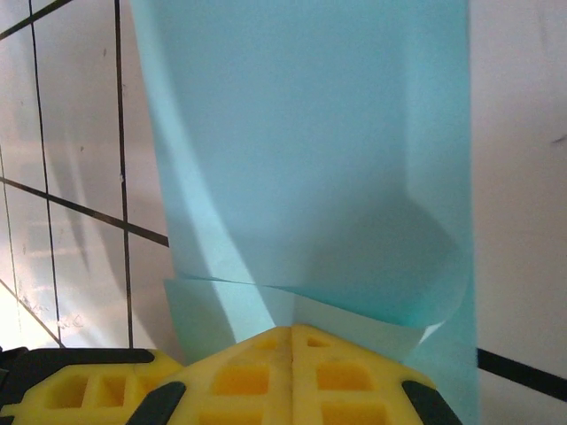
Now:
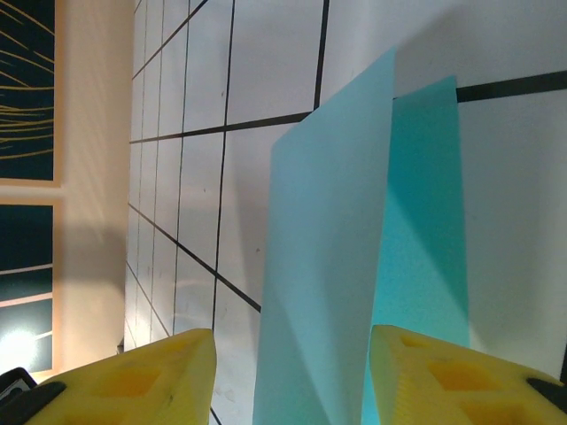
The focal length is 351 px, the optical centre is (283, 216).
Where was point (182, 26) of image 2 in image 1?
out of view
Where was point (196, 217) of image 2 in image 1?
[18, 139]
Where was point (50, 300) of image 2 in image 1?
out of view
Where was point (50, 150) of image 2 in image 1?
out of view
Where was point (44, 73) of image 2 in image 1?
out of view
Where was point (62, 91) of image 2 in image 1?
out of view
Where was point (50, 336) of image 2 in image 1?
out of view
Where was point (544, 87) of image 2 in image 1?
out of view
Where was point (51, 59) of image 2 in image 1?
out of view
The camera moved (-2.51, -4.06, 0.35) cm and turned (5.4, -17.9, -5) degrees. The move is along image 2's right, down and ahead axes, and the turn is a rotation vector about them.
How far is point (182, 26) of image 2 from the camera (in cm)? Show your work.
In image 1: out of view, so can't triangulate
Estimated depth ≈ 31.8 cm
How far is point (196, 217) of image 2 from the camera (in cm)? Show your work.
In image 1: (18, 139)
Lens distortion: small
Corrected for the turn = (18, 139) rotated by (-5.4, 17.9, 5) degrees = (168, 168)
Disparity in y = 168 - 217 = -49 px
Pixels from centre = 168 - 216 = -48 px
Depth = (focal length × move down - pixels from centre × move ahead) / disparity = (351 × (-4.06) - (-48) × 0.35) / (-49) = (-1425.06 - (-16.8)) / (-49) = -1408.26 / (-49) = 28.7 cm
